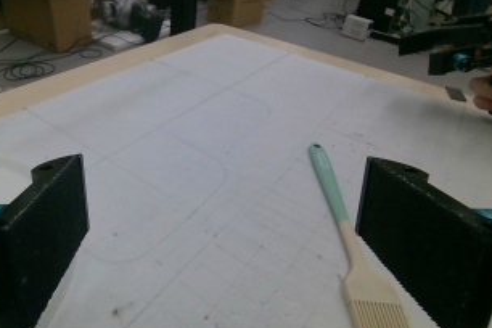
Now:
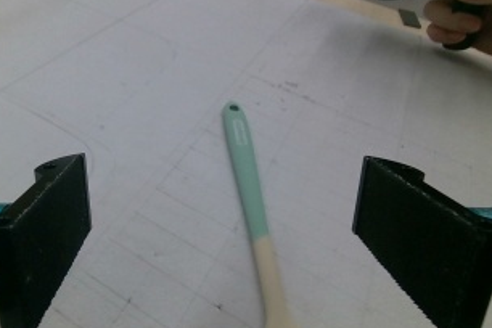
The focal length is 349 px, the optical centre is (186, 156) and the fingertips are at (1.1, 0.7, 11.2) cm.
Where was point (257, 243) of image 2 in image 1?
[341, 224]
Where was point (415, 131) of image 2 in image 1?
[461, 171]
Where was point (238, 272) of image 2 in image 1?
[330, 239]
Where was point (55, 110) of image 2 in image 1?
[195, 141]
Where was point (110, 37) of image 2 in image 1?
[222, 98]
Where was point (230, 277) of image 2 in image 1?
[325, 241]
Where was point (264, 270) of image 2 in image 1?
[347, 240]
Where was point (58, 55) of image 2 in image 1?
[191, 108]
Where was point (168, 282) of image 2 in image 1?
[284, 240]
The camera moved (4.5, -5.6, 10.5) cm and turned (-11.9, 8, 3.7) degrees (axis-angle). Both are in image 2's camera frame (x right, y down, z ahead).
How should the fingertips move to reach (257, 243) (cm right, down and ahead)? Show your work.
Same point in image 1: (341, 224)
Lens distortion: small
Corrected for the turn = (341, 224) rotated by (11.9, -8, -3.7) degrees = (285, 141)
Disparity in y = 141 − 243 = -102 px
Pixels from centre = 141 − 156 = -15 px
Depth = (focal length × move down − pixels from centre × move ahead) ÷ disparity = (349 × (-5.6) − (-15) × 10.5) ÷ (-102) = (-1954.4 − (-157.5)) ÷ (-102) = -1796.9 ÷ (-102) = 17.6 cm
Right of the camera = (x − centre x) × depth ÷ focal length = (257 − 186) × 17.6 ÷ 349 = 3.6 cm
Down from the camera = (y − centre y) × depth ÷ focal length = (243 − 156) × 17.6 ÷ 349 = 4.4 cm
Offset = (right, down, depth) − fingertips = (3.6, 4.4, 17.6) − (1.1, 0.7, 11.2) = (2.5, 3.7, 6.4) cm
If I closed now, would that point be between the fingertips? no
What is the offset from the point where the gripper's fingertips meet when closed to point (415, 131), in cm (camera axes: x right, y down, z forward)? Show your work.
Same point in image 1: (461, 171)
Lens distortion: small
Corrected for the turn = (461, 171) rotated by (11.9, -8, -3.7) degrees = (391, 85)
Disparity in y = 85 − 131 = -46 px
Pixels from centre = 85 − 156 = -71 px
Depth = (focal length × move down − pixels from centre × move ahead) ÷ disparity = (349 × (-5.6) − (-71) × 10.5) ÷ (-46) = (-1954.4 − (-745.5)) ÷ (-46) = -1208.9 ÷ (-46) = 26.3 cm
Right of the camera ≈ 17.4 cm
Down from the camera ≈ -2.0 cm
Offset = (right, down, depth) − fingertips = (17.4, -2.0, 26.3) − (1.1, 0.7, 11.2) = (16.3, -2.7, 15.1) cm
If I closed now, would that point be between the fingertips? no
